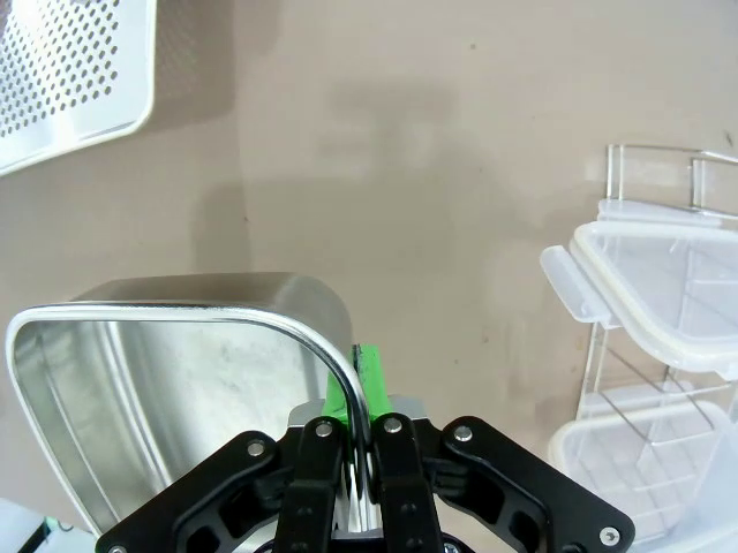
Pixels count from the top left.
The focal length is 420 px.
Please verify whether the lens is less than 50 cm from point [654, 113]. Answer yes or no.
Answer: Yes
depth of point [605, 406]
Roughly is fine. Reply in plain English.
Answer: Its depth is about 31 cm.
How far does the camera sit from point [720, 217]? Roughly is fine. Reply in plain English.
Answer: Around 27 cm.
Does point [655, 413] fall at a range of less than 20 cm from the camera? Answer yes or no.
Answer: No
Which is farther out, point [648, 48] or point [191, 501]? Reply in plain English.
Answer: The farther one is point [648, 48].
what depth is point [474, 320] at
Roughly is fine. Reply in plain English.
Answer: About 30 cm.
